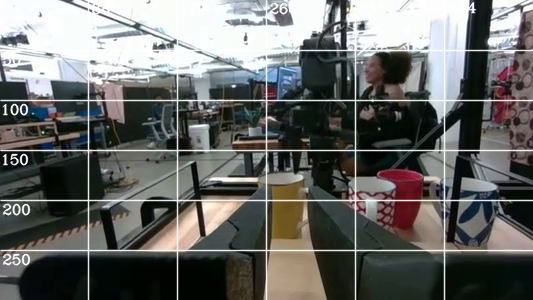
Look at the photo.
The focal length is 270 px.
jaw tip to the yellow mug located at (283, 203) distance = 393 mm.
